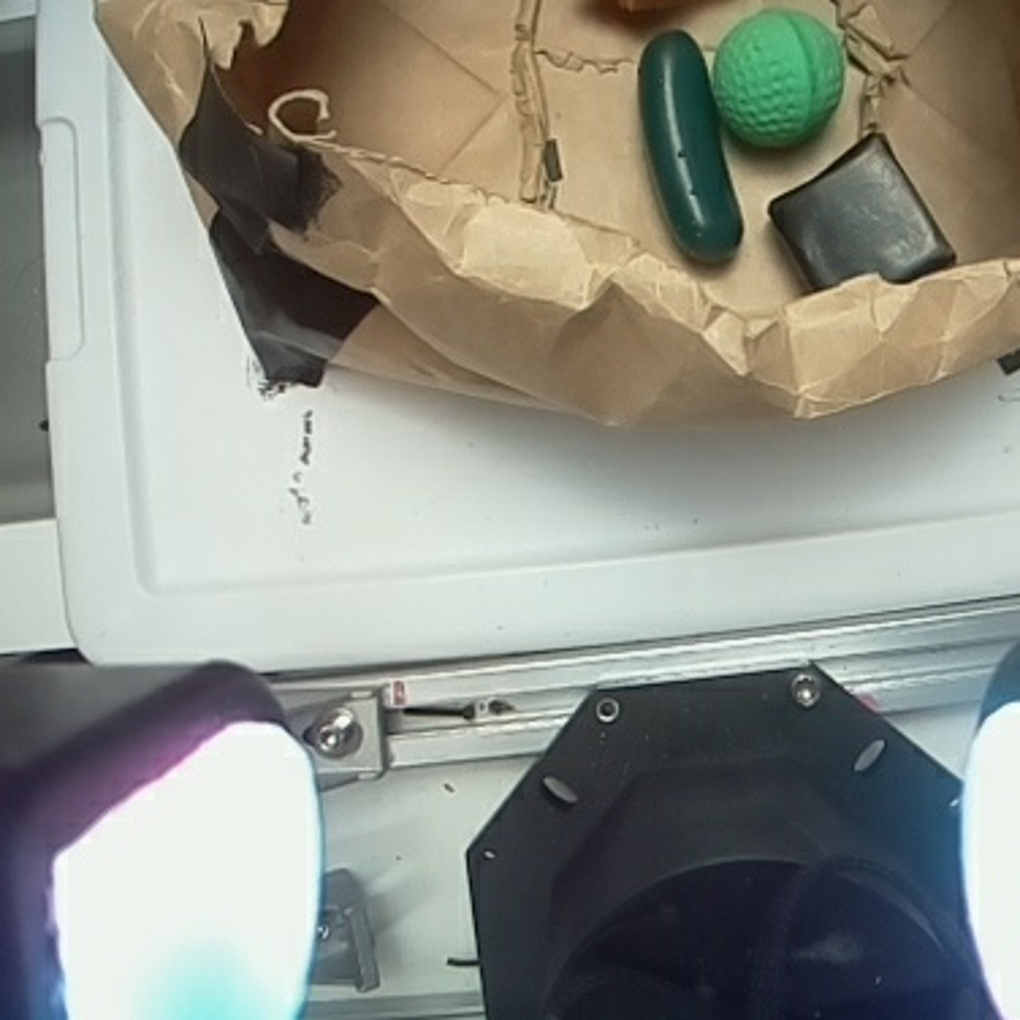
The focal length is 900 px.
Query: For the green ball, is its width over 2 cm? Write 1 for yes and 0 for no.
Result: 1
Query: Give the depth of the green ball relative to the camera. Use centimeters. Digits only.
Result: 27.9
